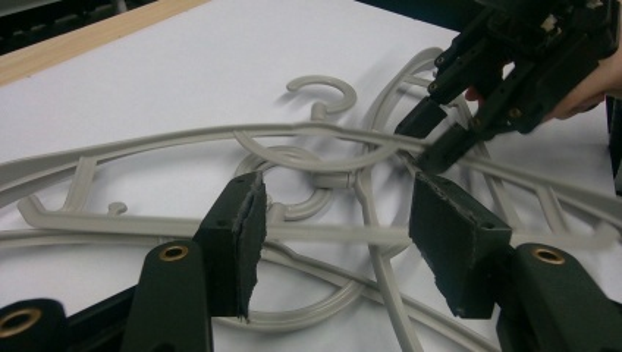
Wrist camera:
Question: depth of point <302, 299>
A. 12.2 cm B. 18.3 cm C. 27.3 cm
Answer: B

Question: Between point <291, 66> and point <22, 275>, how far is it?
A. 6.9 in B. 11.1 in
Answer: B

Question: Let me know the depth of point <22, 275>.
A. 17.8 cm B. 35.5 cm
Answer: A

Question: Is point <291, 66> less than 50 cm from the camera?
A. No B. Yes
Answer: B

